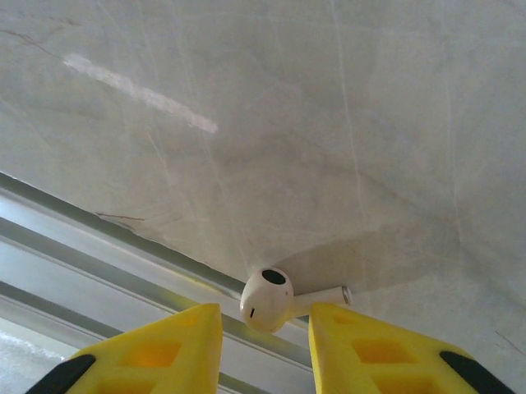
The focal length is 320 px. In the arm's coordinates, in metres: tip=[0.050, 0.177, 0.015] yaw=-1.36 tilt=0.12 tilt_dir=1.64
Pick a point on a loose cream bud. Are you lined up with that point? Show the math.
Loose cream bud: pixel (267, 297)
Where the gripper would land: (264, 318)
Gap right in the image: about 0.000 m
Gap up in the image: about 0.006 m
Image right, in the arm's axes = (cos(yaw), sin(yaw)) = (cos(-1.36), sin(-1.36)) = (0.209, -0.978)
Image up, in the arm's axes = (-sin(yaw), cos(yaw)) = (0.978, 0.209)
Move = gap right * image right + gap up * image up = 0.000 * (0.209, -0.978) + 0.006 * (0.978, 0.209) = (0.006, 0.001) m
Goal = tip + move = (0.050, 0.177) + (0.006, 0.001) = (0.056, 0.178) m
Length of the move = sqrt(0.006^2 + 0.001^2) = 0.006 m
Lined up (within 0.02 m)? 0.006 < 0.02, so yes
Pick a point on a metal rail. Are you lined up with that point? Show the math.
Metal rail: pixel (99, 254)
Where the gripper would land: (264, 318)
Gap right in the image: about -0.054 m
Gap up in the image: about 0.012 m
Image right, in the arm's axes = (cos(yaw), sin(yaw)) = (cos(-1.36), sin(-1.36)) = (0.209, -0.978)
Image up, in the arm's axes = (-sin(yaw), cos(yaw)) = (0.978, 0.209)
Move = gap right * image right + gap up * image up = -0.054 * (0.209, -0.978) + 0.012 * (0.978, 0.209) = (0.000, 0.055) m
Goal = tip + move = (0.050, 0.177) + (0.000, 0.055) = (0.050, 0.232) m
Length of the move = sqrt(0.000^2 + 0.055^2) = 0.055 m
Lined up (within 0.02 m)? 0.055 >= 0.02, so no
